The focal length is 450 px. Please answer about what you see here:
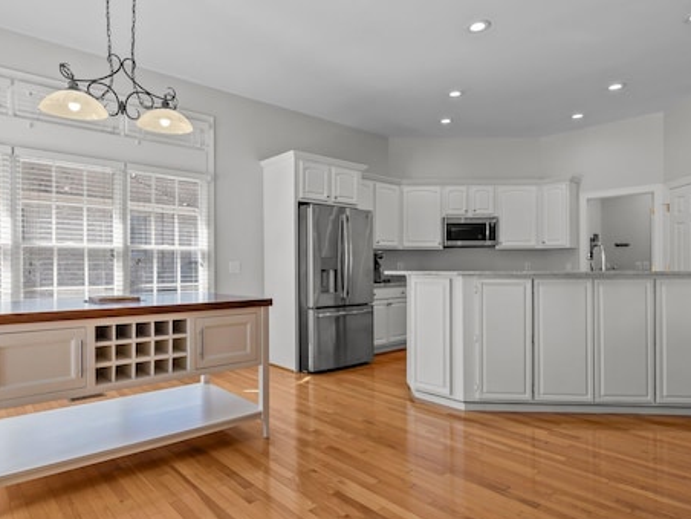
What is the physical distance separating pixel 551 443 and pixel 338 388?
191 centimetres

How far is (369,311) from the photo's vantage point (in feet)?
17.4

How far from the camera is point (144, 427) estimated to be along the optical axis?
2.58 metres

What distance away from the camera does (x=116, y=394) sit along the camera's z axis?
3.80 m

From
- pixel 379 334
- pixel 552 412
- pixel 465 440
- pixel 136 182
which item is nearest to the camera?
pixel 465 440

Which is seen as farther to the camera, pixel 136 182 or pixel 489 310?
pixel 136 182

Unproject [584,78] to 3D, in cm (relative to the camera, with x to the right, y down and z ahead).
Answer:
(244, -185, 474)

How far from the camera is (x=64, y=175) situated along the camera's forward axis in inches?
152

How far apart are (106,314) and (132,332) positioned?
0.61 feet

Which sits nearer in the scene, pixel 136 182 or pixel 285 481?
pixel 285 481

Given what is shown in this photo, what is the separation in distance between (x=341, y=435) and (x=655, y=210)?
510 centimetres

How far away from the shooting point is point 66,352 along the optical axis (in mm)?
2150

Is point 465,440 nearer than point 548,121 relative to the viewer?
Yes

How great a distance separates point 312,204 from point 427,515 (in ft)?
11.2

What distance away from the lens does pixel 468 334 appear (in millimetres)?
3453

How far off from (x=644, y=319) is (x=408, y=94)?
3.24 meters

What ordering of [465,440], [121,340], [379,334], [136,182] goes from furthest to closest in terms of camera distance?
1. [379,334]
2. [136,182]
3. [465,440]
4. [121,340]

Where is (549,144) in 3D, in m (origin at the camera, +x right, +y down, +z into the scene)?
(3.00, -1.69, 6.81)

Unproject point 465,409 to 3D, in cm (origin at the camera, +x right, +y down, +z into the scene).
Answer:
(91, 115, 346)

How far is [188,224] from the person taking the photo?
15.3ft

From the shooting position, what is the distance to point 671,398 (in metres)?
3.33

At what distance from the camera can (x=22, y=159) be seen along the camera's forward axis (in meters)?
3.63

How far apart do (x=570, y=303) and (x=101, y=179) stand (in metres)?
4.11
